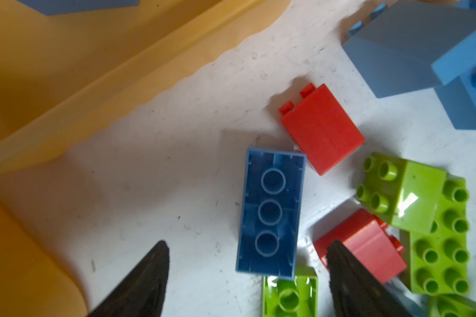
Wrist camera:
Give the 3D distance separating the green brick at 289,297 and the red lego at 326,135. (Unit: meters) Close to 0.10 meters.
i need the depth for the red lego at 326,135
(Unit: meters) I'd say 0.12 meters.
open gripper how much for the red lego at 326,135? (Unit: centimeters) Looks like 3 centimeters.
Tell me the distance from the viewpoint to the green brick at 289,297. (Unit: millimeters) Approximately 129 millimeters.
